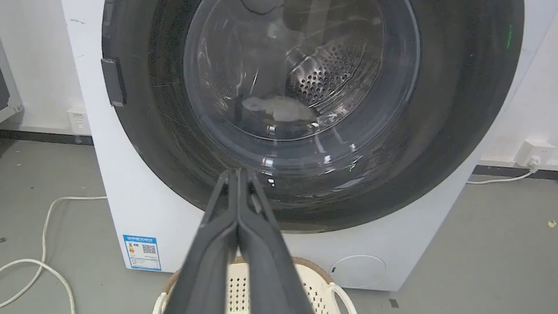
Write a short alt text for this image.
A robot gripper in front of a white front-loading washing machine.
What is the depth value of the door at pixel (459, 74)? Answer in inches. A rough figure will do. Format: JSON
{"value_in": 14}
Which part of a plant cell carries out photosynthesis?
The chloroplast
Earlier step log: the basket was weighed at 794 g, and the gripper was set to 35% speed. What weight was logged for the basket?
The basket was logged at 794 g.
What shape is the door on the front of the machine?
Round
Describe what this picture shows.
A dark gripper points toward the closed round door of a white front-loading washing machine, with a light-coloured basket below it on a grey floor.
